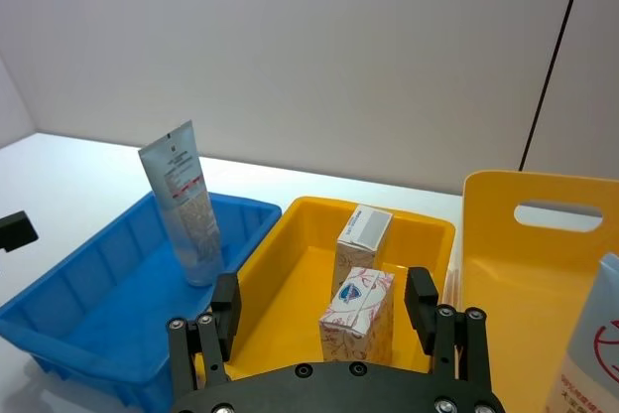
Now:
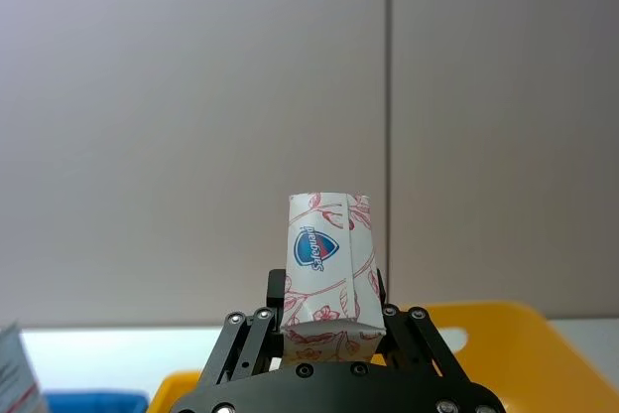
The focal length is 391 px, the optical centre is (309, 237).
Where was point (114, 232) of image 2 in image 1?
[261, 68]
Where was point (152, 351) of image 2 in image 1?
[281, 186]
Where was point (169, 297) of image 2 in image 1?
[301, 139]
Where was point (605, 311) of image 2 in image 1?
out of view
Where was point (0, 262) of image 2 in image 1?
[167, 88]
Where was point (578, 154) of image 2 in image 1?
out of view
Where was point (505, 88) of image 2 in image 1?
out of view
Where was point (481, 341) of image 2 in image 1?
[615, 223]
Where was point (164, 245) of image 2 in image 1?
[303, 86]
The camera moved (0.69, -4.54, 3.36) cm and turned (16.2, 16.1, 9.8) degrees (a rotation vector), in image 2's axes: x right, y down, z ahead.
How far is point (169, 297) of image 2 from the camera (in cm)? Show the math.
In image 1: (301, 139)
Lens distortion: small
With the camera's turn undone = (301, 139) rotated by (-16.2, -16.1, -9.8) degrees = (181, 262)
Disparity in y = 262 − 297 = -35 px
Pixels from centre = 262 − 237 = 25 px
Depth = (focal length × move down − pixels from centre × move ahead) ÷ disparity = (391 × (-4.54) − 25 × 3.36) ÷ (-35) = (-1775.14 − 84) ÷ (-35) = -1859.14 ÷ (-35) = 53.1 cm
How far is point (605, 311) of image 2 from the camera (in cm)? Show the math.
In image 1: out of view, so can't triangulate
Depth ≈ 49.5 cm
